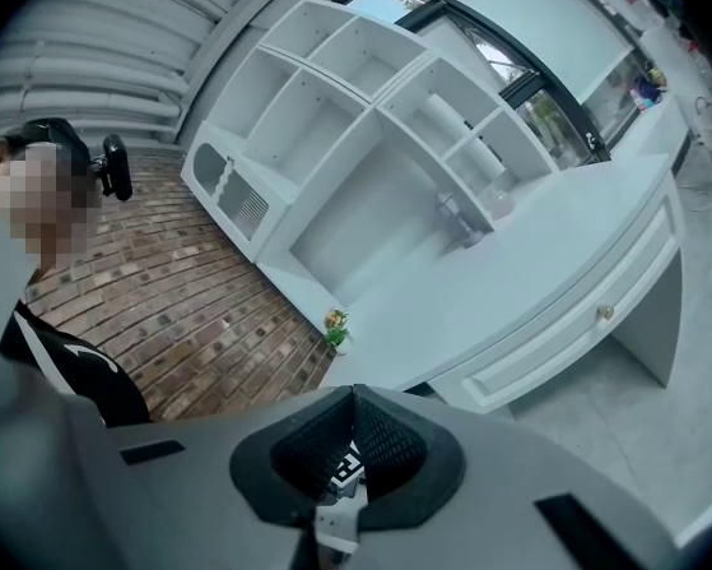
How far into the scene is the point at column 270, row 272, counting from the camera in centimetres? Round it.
Seen from the camera, the point at column 270, row 272 lies at a depth of 76 cm.
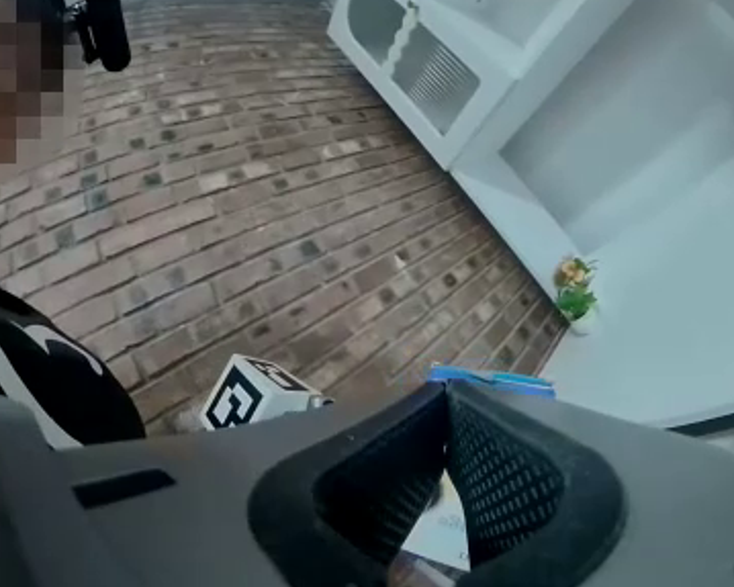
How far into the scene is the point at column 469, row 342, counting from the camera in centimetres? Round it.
Seen from the camera, the point at column 469, row 342 lies at a depth of 71 cm.
